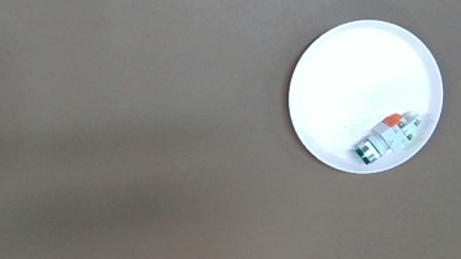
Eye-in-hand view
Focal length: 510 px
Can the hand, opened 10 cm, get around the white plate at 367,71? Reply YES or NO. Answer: NO
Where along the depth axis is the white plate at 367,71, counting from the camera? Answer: 61.4 cm
